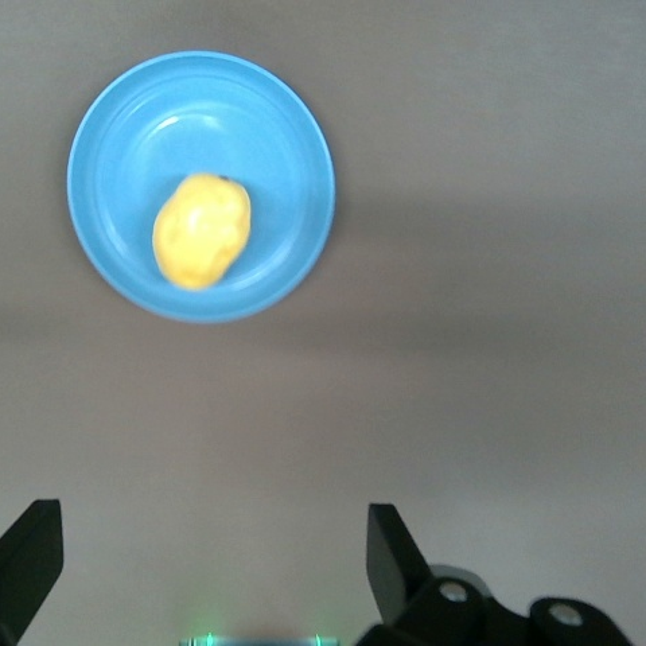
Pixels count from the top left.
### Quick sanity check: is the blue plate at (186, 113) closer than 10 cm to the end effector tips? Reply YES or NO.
NO

